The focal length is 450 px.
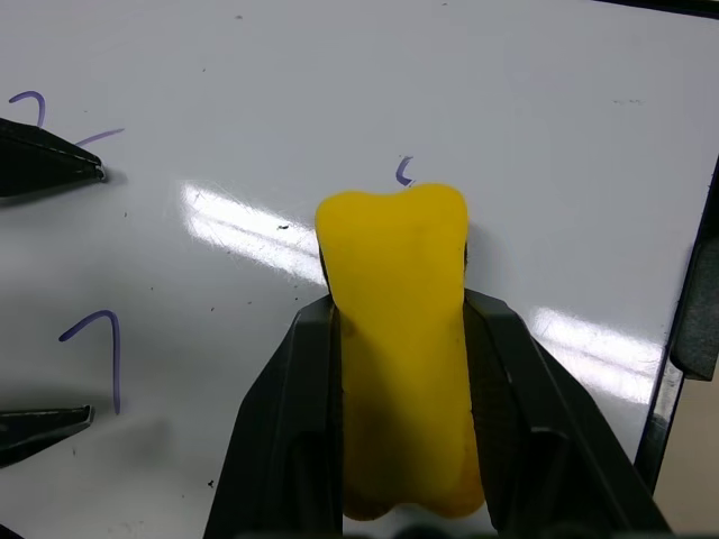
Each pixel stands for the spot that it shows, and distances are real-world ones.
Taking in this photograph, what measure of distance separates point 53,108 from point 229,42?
0.215 feet

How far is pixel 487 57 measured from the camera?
0.429ft

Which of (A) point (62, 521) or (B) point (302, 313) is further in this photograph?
(A) point (62, 521)

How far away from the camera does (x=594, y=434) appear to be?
6.2 cm

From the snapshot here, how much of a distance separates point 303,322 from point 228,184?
70 mm

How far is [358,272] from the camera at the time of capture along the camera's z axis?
94 millimetres

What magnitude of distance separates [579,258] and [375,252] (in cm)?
5.9

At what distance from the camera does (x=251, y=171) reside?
0.135 metres

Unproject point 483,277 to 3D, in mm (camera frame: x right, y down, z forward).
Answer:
(35, 2, 120)

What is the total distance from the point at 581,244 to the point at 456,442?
0.064 metres

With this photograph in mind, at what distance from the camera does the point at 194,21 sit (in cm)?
14.9

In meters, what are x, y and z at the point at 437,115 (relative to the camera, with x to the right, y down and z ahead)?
(0.025, -0.045, 0.130)

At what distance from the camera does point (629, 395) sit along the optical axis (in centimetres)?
10.9

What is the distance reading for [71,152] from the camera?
0.434 ft

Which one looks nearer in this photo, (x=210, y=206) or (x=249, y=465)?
(x=249, y=465)

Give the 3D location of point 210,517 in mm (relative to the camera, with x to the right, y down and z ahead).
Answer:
(-18, 31, 55)

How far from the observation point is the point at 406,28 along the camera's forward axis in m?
0.137

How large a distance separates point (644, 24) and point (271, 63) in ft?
0.362

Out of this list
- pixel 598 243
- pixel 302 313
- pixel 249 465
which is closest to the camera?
pixel 249 465

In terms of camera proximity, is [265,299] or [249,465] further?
[265,299]

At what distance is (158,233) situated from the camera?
13.6 centimetres

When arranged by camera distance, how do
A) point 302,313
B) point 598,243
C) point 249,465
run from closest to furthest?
point 249,465 → point 302,313 → point 598,243
